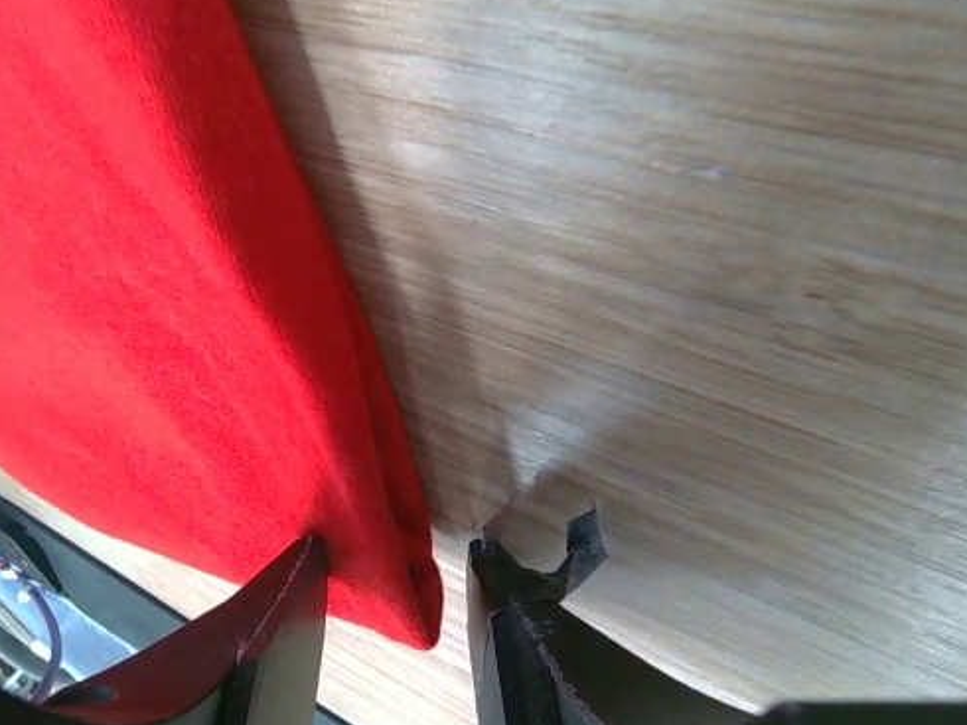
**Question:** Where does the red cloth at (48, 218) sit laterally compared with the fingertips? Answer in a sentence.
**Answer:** Relative to the jaws, the side-to-side position of the red cloth is 6.0 cm left.

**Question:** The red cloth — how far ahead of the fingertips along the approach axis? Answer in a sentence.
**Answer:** For the fingertips to be even with the red cloth, the arm must advance 3.5 cm.

